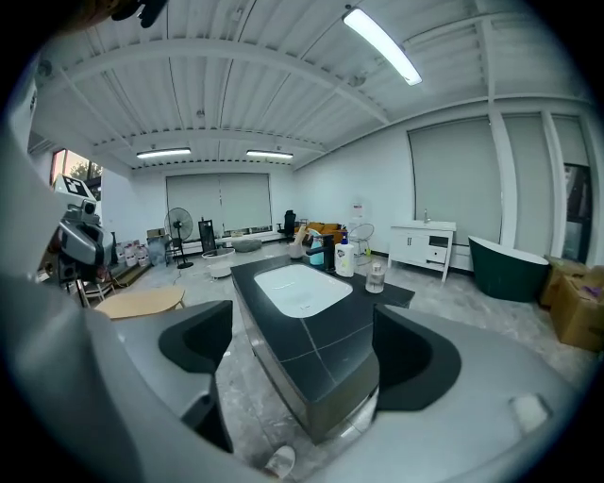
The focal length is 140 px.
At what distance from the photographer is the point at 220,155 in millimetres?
3556

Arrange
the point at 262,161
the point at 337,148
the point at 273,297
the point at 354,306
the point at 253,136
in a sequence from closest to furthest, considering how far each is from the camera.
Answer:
the point at 354,306 < the point at 273,297 < the point at 253,136 < the point at 337,148 < the point at 262,161

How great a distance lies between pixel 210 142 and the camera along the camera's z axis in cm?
272.2

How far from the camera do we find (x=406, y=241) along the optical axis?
2028 millimetres

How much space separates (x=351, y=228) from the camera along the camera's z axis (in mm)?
3264

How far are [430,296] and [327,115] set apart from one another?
3430mm

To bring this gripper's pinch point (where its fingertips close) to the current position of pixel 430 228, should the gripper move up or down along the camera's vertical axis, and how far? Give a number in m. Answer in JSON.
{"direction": "up", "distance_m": 0.198}

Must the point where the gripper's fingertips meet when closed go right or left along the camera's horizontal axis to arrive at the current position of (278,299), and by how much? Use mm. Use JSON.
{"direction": "left", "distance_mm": 81}

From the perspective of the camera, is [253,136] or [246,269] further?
[253,136]

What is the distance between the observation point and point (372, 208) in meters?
3.028

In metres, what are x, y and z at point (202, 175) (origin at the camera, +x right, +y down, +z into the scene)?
(-3.375, -2.111, 3.976)

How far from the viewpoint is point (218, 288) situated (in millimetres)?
2005

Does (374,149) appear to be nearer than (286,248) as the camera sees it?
Yes

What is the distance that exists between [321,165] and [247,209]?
300.7 cm

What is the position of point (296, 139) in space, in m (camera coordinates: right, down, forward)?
(-0.155, -2.525, 3.178)

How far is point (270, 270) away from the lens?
77.1cm

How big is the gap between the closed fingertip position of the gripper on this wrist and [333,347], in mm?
265

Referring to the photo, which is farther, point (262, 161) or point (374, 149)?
point (262, 161)

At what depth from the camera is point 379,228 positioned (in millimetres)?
2940

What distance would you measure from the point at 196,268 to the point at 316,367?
3702 millimetres

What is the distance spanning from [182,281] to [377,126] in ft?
16.226

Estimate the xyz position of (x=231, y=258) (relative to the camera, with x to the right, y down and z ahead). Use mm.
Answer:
(-1673, 455, 3124)

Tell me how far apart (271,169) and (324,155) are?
212.7cm

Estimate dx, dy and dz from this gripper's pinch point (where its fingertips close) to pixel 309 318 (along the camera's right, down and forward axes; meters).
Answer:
(0.025, 0.178, 0.273)

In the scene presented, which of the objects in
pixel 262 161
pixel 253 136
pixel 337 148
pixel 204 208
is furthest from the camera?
pixel 262 161

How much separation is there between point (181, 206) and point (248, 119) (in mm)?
3573

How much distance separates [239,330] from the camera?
3.864 ft
